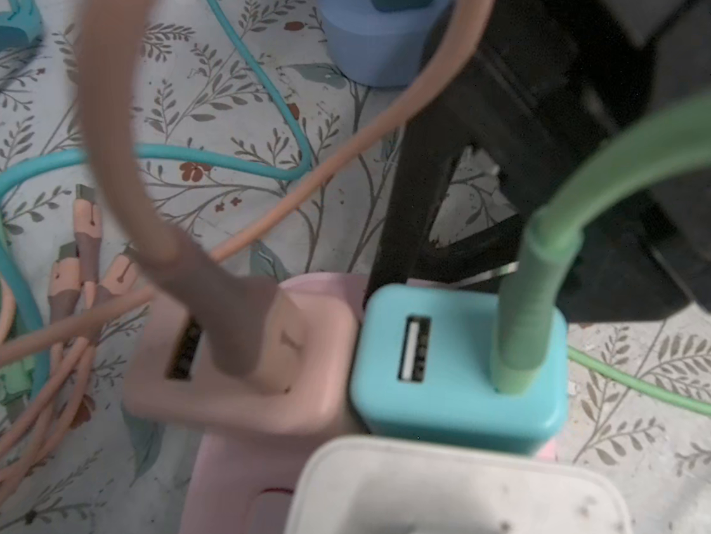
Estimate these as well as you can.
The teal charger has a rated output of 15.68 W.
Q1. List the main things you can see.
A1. Peach charger, teal charger, coloured cables, pink base, white rounded object, black frame, patterned cloth

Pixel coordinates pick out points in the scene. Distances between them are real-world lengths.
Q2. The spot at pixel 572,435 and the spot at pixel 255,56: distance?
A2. approx 21 centimetres

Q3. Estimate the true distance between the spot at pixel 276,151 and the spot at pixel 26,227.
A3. ~10 centimetres

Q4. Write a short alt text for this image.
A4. Peach and teal USB chargers with cables plugged in, sitting on a pink base over a leaf-patterned cloth.

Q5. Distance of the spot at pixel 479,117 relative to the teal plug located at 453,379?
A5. My estimate is 4 centimetres.

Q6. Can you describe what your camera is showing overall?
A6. You are looking down at a pink base holding a peach charger and a teal charger, each with a thick cable plugged into it, with a white rounded object in front. More peach, teal and green cables lie around them on a cloth printed with leaves and small red flowers. A black frame-like object stands behind the chargers.

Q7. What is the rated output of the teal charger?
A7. The teal charger's rated output is 15.68 W.

